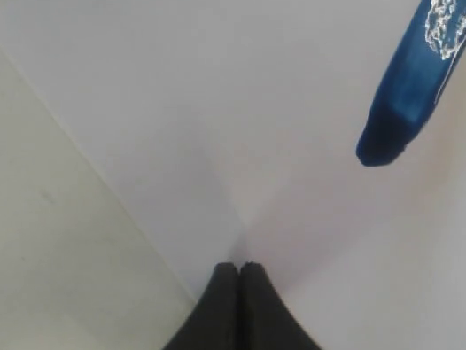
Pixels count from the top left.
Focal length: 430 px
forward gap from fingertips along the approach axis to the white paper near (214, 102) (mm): 21
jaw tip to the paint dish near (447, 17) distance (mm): 116
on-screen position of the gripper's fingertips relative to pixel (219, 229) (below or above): below
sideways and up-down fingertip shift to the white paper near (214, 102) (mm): left: 7, up: 49
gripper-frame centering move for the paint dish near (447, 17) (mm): right: 71, up: 71
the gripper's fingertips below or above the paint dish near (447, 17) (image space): below
